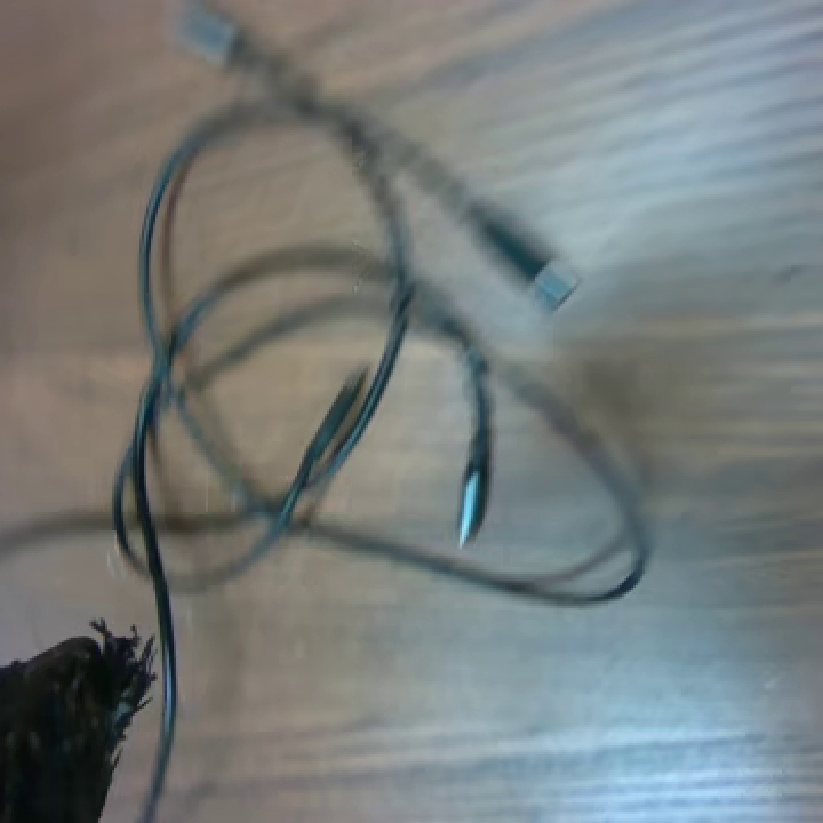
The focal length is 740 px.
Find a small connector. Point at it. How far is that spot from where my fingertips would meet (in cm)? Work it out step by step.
Where the fingertips would meet: at (490, 680), depth ≈ 9.5 cm
Small connector: at (522, 250), depth ≈ 27.7 cm
Ahead = object depth - fingertip depth = 27.7 - 9.5 = 18.2 cm
Right of the fingertips ≈ 1.2 cm
Down from the fingertips ≈ -9.4 cm
Straight-line distance = √(ahead² + right² + down²) = √(18.2² + 1.2² + (-9.4)²) = 20.5 cm
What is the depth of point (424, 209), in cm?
28.3
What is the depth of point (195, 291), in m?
0.308
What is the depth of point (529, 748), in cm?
31.2
